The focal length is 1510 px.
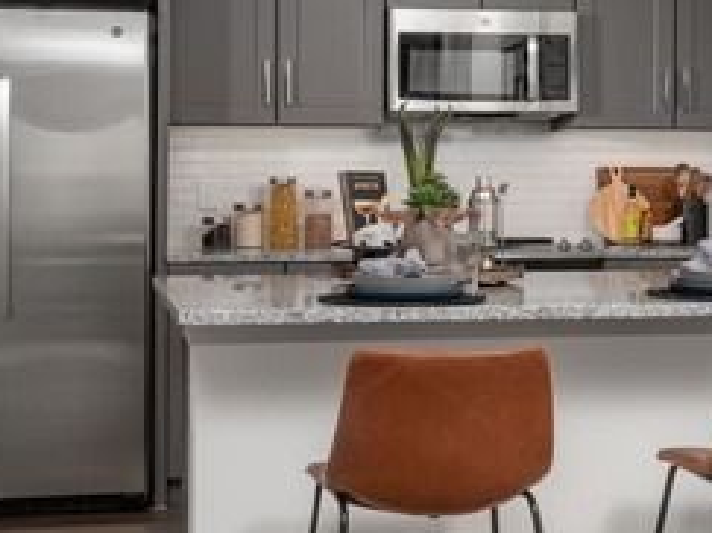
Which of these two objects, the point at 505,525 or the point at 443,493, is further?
the point at 505,525

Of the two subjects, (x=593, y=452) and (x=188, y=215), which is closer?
(x=593, y=452)

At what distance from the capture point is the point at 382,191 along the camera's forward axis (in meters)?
5.92

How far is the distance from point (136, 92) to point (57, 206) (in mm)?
487

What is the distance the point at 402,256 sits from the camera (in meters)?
3.43

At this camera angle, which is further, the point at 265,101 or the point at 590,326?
the point at 265,101

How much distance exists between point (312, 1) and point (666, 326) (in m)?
2.58

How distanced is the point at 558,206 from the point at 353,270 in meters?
2.57

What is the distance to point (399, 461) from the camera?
287 cm

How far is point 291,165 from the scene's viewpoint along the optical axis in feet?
19.7

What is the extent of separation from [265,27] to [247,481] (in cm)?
264

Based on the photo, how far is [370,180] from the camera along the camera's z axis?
593 cm

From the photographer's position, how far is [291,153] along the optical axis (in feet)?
19.7

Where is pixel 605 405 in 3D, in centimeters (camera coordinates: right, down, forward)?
(59, 33, 357)

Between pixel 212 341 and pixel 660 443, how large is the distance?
1.10 m

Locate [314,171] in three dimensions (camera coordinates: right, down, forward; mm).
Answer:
(-163, -383, 6032)

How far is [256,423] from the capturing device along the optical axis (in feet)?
11.2

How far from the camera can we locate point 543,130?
6.17m

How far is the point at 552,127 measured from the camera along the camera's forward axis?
613 centimetres

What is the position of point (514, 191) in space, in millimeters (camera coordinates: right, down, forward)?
(652, -308, 6170)

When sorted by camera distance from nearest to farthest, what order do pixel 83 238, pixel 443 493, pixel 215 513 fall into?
pixel 443 493 → pixel 215 513 → pixel 83 238

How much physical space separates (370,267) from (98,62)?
2.32 metres

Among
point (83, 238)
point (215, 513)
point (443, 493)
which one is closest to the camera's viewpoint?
point (443, 493)
